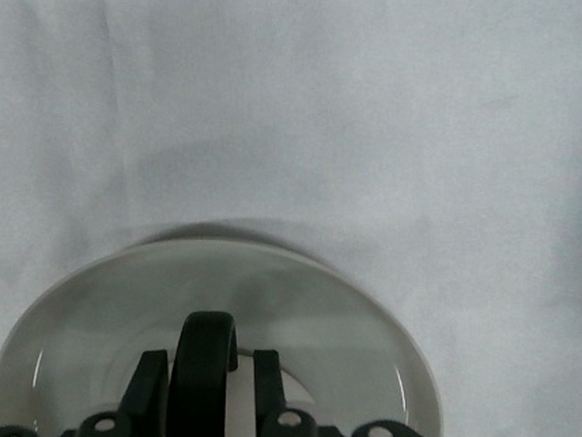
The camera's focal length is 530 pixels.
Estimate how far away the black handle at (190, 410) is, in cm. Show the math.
True size ≈ 1.6 cm
Opposite edges: (168, 409), (225, 413)
Size in the image = sqrt((225 - 168)^2 + (413 - 409)^2) = 57 px
Depth = focal length * true size / size in the image = 530 * 1.6 / 57 = 14.9 cm
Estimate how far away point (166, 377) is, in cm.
15.1
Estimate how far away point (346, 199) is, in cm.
19.4
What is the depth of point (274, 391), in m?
0.13
